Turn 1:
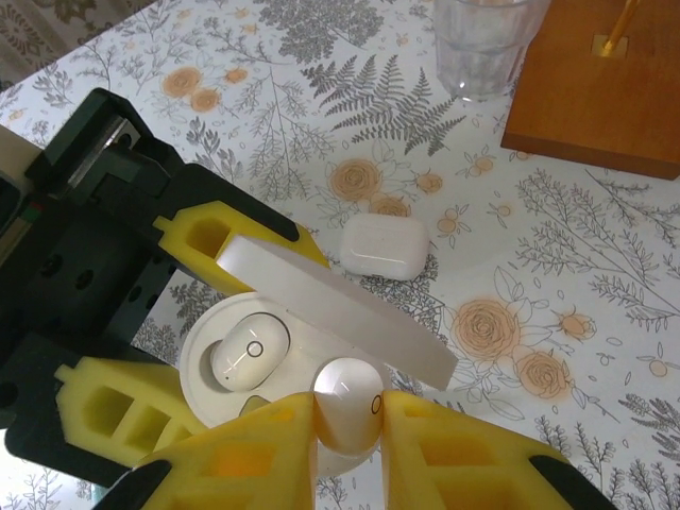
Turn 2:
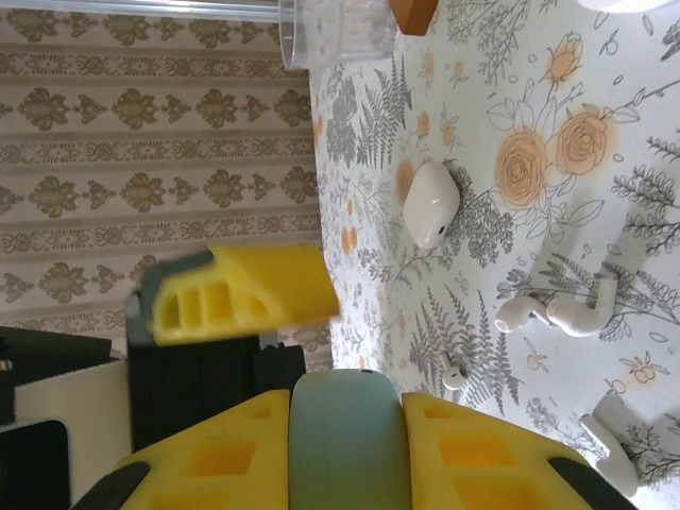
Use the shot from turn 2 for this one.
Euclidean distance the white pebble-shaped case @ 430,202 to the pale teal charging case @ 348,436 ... 22.1 cm.
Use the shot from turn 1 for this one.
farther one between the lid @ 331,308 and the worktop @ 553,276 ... The worktop.
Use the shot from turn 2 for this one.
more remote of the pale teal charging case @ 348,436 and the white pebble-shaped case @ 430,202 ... The white pebble-shaped case.
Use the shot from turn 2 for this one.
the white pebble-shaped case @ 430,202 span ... 6.0 cm.
